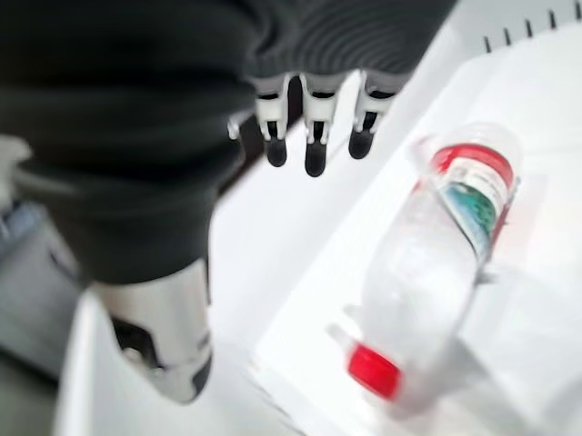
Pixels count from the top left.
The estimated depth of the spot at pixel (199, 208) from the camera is 6 centimetres.
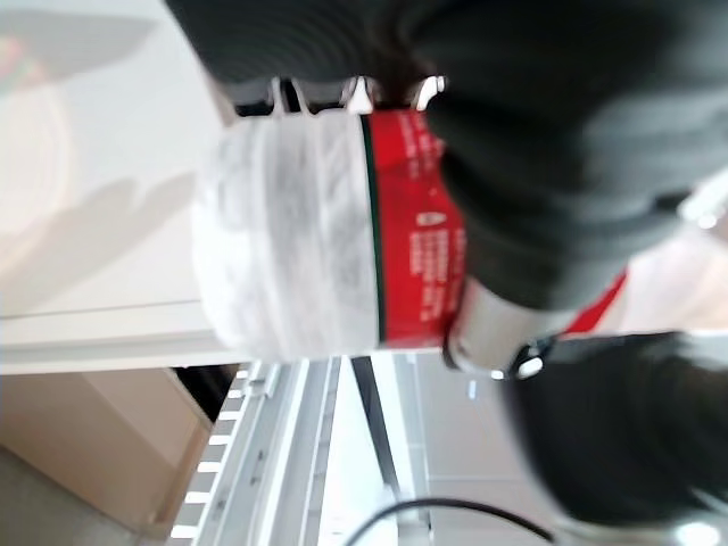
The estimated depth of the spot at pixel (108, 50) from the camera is 22 centimetres.
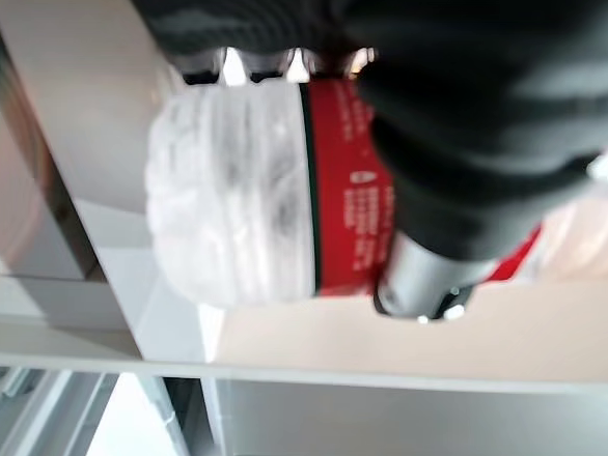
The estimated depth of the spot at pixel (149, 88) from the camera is 10 centimetres.
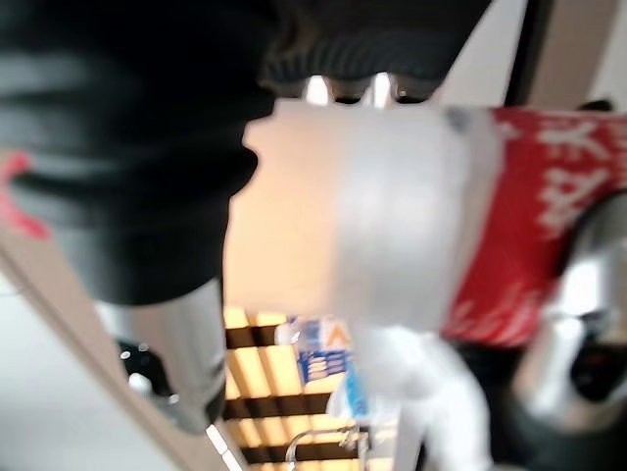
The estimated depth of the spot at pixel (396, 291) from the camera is 9 centimetres.
